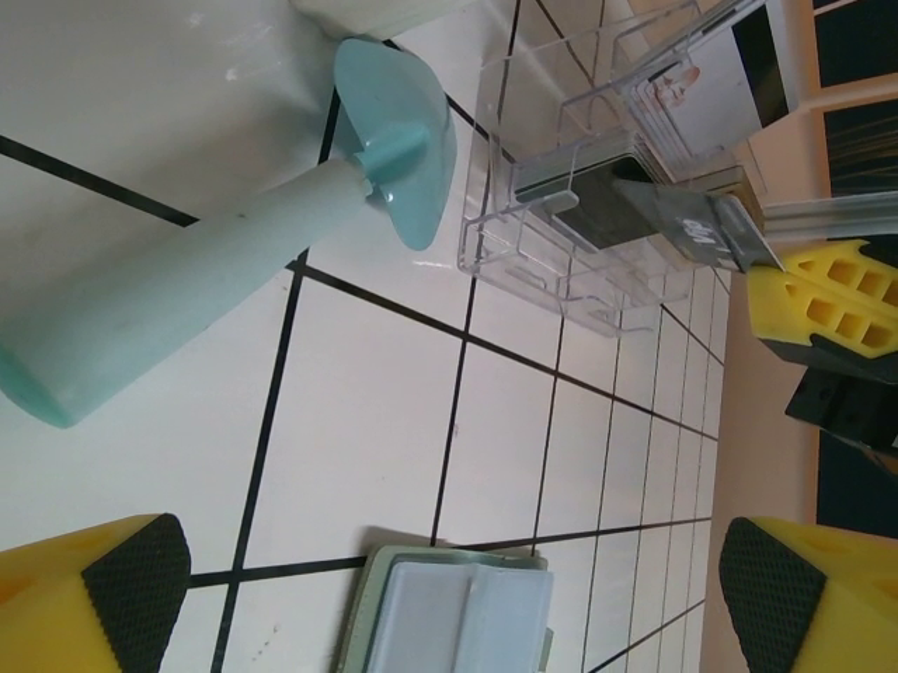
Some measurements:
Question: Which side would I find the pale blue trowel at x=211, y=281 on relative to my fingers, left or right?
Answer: left

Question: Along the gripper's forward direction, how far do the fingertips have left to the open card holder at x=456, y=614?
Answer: 0.098 meters

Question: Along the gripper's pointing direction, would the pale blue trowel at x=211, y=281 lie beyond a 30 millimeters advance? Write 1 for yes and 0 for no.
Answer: 1

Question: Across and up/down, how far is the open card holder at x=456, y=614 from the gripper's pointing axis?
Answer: right by 0.003 meters and down by 0.148 meters

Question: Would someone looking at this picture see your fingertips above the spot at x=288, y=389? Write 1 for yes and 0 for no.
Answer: 0

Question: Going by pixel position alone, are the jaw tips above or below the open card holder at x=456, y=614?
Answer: above

